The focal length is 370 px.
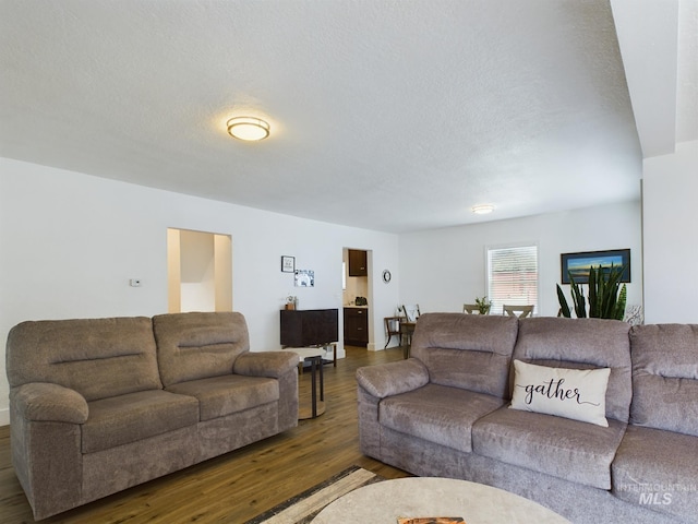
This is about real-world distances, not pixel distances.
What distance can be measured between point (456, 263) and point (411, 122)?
197 inches

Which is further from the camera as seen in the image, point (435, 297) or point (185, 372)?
point (435, 297)

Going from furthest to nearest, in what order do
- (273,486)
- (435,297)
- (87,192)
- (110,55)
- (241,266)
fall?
(435,297) > (241,266) > (87,192) > (273,486) > (110,55)

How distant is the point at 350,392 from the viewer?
14.4ft

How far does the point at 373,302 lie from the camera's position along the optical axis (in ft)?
24.7

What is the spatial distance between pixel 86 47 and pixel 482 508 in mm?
2729

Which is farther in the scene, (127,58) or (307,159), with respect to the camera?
(307,159)

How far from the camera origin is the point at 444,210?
5.78 metres

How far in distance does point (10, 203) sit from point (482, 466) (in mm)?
4502

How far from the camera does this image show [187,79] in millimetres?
2172

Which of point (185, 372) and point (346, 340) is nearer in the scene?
point (185, 372)

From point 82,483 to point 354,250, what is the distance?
6.57 m

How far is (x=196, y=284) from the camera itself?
6676mm

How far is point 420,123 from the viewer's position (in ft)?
9.13

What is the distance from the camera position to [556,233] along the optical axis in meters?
6.12

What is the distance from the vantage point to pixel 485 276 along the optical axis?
694 cm

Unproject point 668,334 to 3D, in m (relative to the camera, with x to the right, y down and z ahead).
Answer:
(1.84, 0.42, 2.14)

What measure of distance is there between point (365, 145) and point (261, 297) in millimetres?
3144

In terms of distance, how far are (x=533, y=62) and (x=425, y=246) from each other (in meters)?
5.84

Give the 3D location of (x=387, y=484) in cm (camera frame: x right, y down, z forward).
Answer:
(16, 91, 152)

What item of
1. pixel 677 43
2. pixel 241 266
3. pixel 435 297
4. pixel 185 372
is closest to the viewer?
pixel 677 43

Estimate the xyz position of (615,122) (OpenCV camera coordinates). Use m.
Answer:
(2.03, -1.06, 2.82)

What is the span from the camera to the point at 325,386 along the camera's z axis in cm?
468
